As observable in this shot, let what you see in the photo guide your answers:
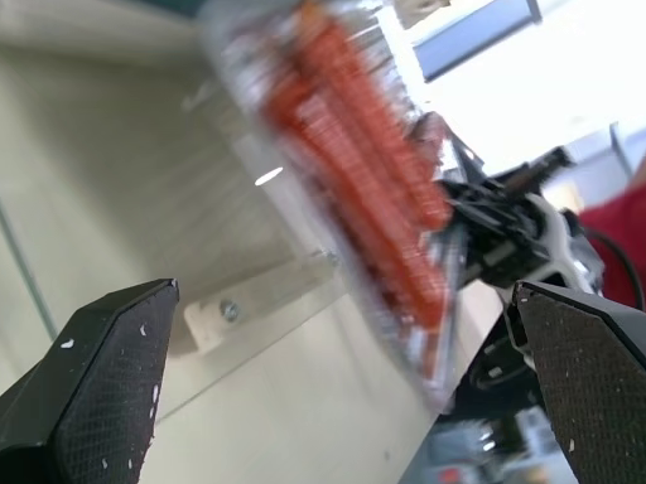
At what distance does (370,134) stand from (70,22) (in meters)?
0.13

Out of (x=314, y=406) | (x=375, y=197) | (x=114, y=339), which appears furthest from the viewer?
(x=314, y=406)

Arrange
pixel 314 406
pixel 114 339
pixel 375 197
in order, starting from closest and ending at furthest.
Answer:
1. pixel 114 339
2. pixel 375 197
3. pixel 314 406

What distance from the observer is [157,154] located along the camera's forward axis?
0.785 ft

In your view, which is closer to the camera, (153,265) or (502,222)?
(153,265)

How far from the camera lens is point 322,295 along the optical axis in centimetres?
31.8

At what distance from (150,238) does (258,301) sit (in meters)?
0.06

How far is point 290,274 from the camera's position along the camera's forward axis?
0.890 ft

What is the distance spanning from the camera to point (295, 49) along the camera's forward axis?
162 millimetres

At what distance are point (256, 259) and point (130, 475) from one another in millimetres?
202

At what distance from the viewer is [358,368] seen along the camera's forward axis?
32.2cm

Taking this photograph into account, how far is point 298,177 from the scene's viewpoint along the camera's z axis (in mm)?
163

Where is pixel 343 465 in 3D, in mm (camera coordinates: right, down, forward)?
(12, 125, 270)

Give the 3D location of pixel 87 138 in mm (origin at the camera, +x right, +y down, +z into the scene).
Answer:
(-101, -45, 208)

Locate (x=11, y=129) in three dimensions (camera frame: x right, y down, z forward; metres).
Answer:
(-0.116, -0.042, 0.180)

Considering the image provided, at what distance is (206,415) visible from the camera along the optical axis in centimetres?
20.4

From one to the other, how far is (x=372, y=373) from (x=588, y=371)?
0.869ft

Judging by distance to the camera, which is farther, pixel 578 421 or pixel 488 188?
pixel 488 188

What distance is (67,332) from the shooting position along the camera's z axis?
7.2cm

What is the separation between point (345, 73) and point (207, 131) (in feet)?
0.44

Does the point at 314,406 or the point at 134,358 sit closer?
the point at 134,358

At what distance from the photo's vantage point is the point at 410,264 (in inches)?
6.92

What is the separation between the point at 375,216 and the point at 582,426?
0.10m
